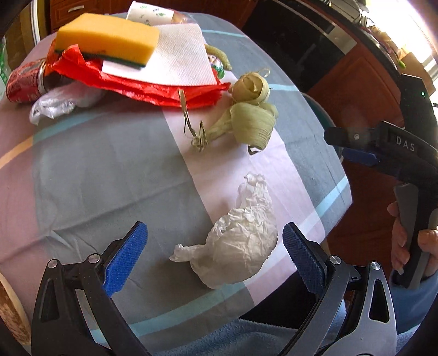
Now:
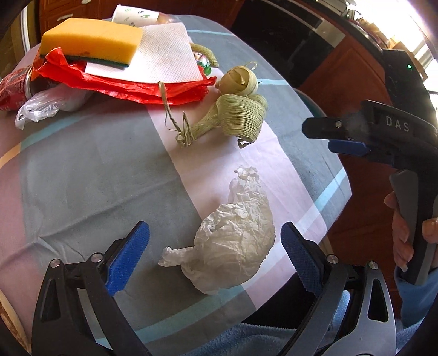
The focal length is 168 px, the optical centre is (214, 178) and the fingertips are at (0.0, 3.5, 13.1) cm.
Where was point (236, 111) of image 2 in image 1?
[249, 120]
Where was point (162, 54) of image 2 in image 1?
[177, 55]
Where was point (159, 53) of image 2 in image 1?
[175, 54]
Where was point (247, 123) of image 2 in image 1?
[258, 132]
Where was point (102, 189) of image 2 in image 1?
[117, 187]
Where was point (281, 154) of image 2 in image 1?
[287, 161]
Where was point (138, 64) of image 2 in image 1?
[154, 65]
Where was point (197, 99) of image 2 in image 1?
[210, 103]
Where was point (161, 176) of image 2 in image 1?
[175, 177]
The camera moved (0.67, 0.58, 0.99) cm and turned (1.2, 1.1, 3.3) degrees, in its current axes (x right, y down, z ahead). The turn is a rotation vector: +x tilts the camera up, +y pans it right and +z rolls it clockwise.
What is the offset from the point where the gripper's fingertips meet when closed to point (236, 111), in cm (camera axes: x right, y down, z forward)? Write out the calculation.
Match in image 1: (249, 120)
Lens distortion: too large to triangulate
Estimated depth ≈ 12.6 cm
Right of the camera ≈ 1.8 cm
Down from the camera ≈ -5.3 cm
From the fingertips = (right, down, depth) − fingertips = (1.8, -5.3, 12.6) − (0.0, 3.5, 13.1) = (1.8, -8.8, -0.5) cm
Between the fingers? no
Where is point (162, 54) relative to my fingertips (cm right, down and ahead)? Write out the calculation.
Match in image 1: (177, 55)
Lens distortion: too large to triangulate
Estimated depth ≈ 16.2 cm
Right of the camera ≈ -6.5 cm
Down from the camera ≈ -15.6 cm
From the fingertips = (right, down, depth) − fingertips = (-6.5, -15.6, 16.2) − (0.0, 3.5, 13.1) = (-6.5, -19.1, 3.1) cm
Between the fingers? no
